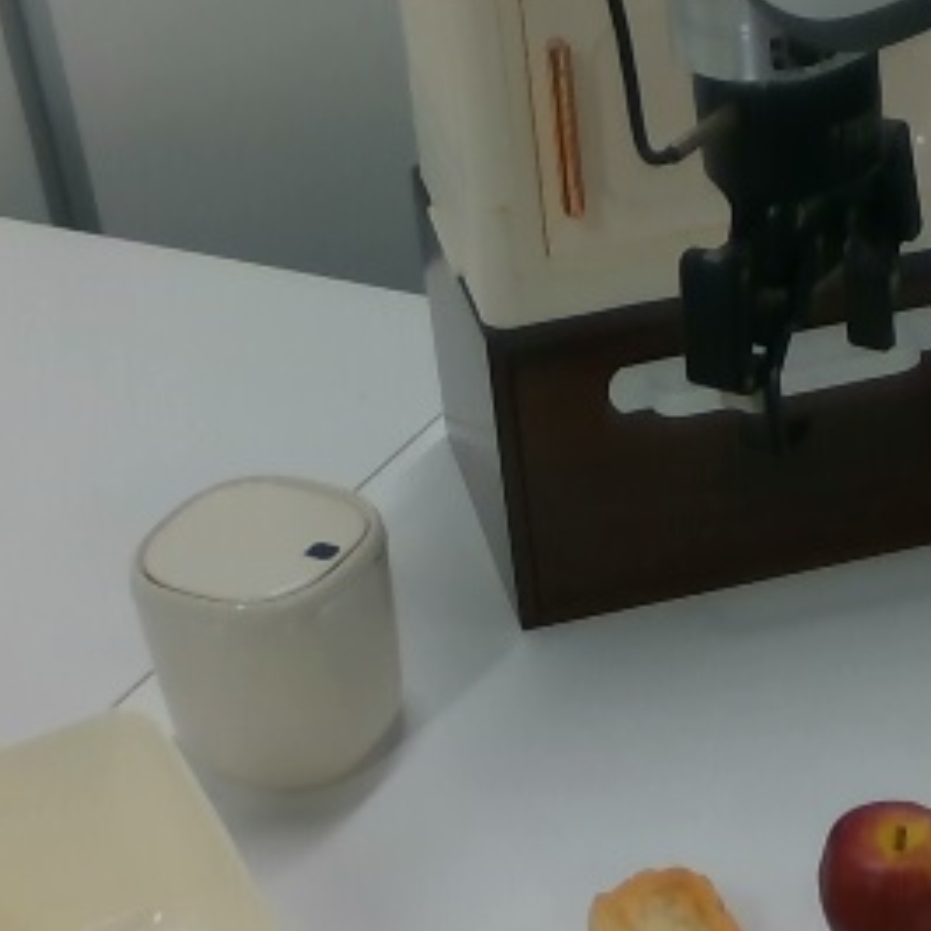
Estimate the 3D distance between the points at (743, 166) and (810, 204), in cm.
4.2
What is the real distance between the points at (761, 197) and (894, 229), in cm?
11.6
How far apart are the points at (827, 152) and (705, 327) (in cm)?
8.4
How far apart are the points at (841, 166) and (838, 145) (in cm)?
1.0
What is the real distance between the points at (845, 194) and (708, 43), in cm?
10.8
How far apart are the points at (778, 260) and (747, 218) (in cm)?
2.2
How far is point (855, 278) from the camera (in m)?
0.949
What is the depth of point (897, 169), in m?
0.920
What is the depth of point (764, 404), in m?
0.889
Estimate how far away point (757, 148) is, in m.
0.835
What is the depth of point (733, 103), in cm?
83.3
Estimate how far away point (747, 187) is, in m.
0.847
